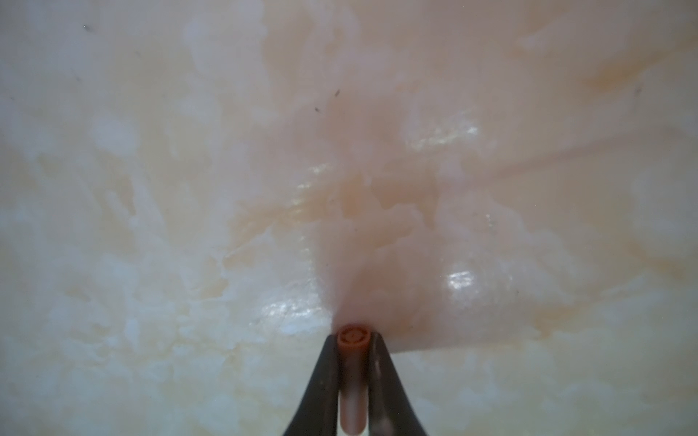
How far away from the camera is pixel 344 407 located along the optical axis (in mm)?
91

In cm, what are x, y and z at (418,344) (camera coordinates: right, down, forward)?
(2.6, 5.0, 9.5)

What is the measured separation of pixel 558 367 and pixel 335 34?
0.438 ft

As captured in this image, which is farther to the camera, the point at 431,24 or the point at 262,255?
the point at 262,255

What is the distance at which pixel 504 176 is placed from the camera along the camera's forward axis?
75mm

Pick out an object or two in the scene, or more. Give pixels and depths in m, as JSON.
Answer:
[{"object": "brown cap", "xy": [353, 337], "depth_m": 0.087}]

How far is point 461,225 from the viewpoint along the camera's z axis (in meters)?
0.081

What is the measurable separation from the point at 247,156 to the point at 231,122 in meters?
0.011

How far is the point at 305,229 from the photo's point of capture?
0.087 m

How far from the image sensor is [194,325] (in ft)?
0.343

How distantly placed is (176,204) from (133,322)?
6.1 cm

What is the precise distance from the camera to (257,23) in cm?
7.1

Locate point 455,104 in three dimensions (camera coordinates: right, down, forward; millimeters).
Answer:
(30, -28, 72)

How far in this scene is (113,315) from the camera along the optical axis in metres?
0.108

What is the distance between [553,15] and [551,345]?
10.0 cm

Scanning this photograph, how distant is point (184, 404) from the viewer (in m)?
0.119

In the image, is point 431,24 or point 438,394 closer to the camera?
point 431,24
